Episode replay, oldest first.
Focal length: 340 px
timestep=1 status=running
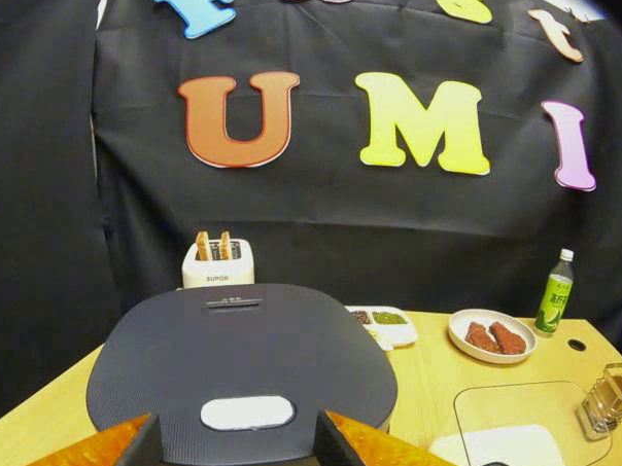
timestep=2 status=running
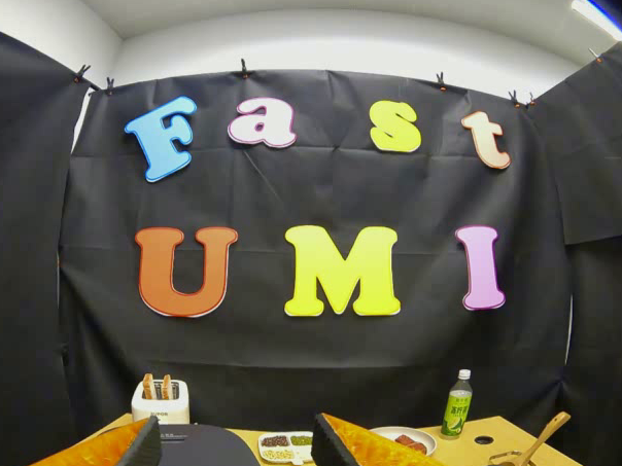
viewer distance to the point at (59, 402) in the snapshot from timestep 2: 65.3 cm
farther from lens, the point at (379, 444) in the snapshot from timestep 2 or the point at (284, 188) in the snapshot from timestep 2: the point at (284, 188) in the snapshot from timestep 2
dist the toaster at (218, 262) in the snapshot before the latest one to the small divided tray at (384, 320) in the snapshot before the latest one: 34.6 cm
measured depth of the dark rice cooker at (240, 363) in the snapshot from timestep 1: 17.2 cm
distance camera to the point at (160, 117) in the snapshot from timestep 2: 102.1 cm
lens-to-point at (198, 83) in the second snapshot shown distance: 107.3 cm
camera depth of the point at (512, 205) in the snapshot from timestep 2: 95.4 cm
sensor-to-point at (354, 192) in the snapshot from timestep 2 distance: 97.4 cm
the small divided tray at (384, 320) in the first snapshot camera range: 62.0 cm
